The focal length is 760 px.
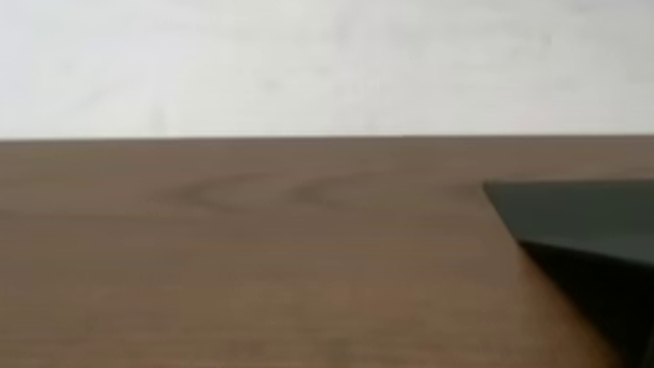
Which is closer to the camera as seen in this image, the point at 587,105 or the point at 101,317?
the point at 101,317

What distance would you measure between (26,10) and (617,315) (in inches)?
17.82

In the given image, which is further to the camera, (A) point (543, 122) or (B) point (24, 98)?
(A) point (543, 122)

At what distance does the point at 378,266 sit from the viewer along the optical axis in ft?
1.483

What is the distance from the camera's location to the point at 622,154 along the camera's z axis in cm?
61.0

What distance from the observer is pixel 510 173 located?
0.573 meters

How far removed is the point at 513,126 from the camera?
63.2 centimetres

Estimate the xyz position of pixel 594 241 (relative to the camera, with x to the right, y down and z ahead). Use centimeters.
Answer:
(17.3, 3.7, 48.4)

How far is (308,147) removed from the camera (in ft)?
1.980

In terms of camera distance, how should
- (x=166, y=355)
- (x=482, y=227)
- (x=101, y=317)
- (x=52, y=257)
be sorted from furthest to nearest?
(x=482, y=227) → (x=52, y=257) → (x=101, y=317) → (x=166, y=355)

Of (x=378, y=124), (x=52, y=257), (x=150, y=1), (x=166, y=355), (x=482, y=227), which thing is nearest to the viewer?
(x=166, y=355)

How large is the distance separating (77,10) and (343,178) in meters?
0.228

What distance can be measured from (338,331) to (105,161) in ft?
0.868

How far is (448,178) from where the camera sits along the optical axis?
22.15 inches

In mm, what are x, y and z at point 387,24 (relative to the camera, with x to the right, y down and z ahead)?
(46, -119, 585)

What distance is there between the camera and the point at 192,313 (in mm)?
406

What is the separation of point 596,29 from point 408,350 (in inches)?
13.53

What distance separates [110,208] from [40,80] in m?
0.141

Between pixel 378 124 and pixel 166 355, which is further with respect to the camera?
pixel 378 124

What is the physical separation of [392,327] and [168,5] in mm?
304

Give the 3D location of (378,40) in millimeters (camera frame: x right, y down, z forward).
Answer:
(39, -108, 590)

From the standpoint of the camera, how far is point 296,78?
23.53 inches

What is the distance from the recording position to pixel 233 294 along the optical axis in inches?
16.64
